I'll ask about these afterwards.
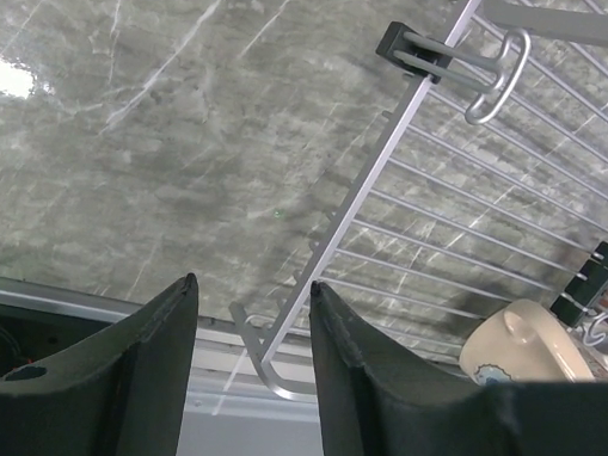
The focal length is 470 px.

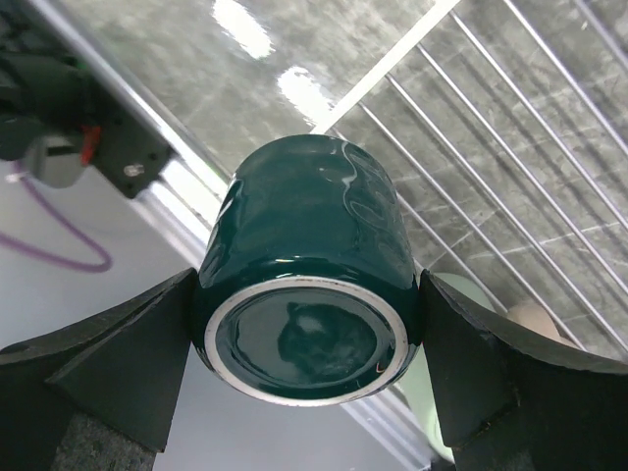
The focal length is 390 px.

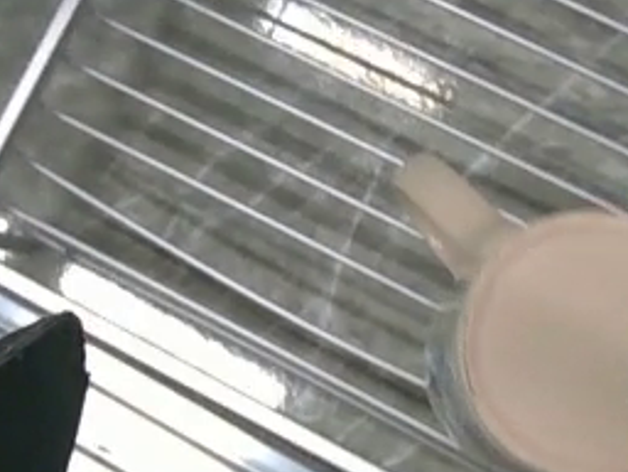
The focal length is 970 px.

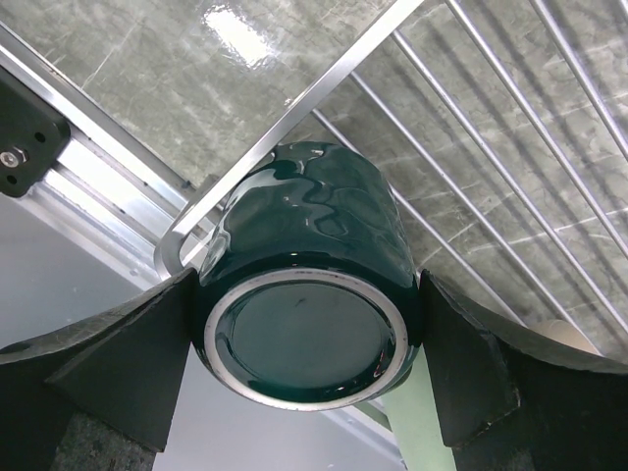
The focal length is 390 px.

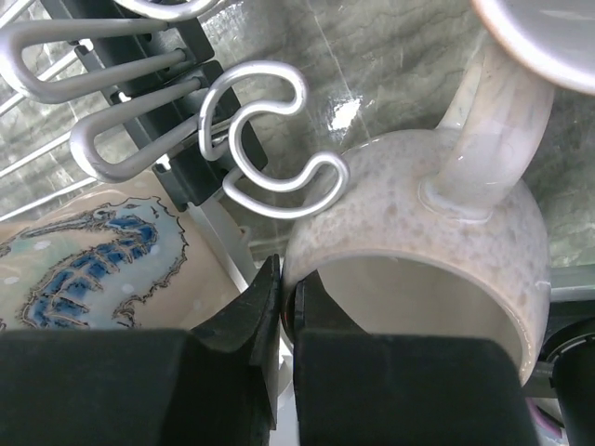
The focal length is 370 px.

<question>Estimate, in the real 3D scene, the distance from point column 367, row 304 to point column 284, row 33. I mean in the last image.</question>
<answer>~12 cm</answer>
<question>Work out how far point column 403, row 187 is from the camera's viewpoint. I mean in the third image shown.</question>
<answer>~35 cm</answer>
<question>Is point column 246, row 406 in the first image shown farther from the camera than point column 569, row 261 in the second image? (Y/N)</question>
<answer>Y</answer>
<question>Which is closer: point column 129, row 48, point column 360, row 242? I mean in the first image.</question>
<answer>point column 129, row 48</answer>
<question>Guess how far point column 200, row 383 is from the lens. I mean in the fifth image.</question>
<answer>~4 cm</answer>
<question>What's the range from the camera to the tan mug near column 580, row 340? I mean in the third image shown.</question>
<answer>~26 cm</answer>
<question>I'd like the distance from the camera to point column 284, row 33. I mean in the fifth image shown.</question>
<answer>~16 cm</answer>
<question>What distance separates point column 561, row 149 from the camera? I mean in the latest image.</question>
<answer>~15 cm</answer>
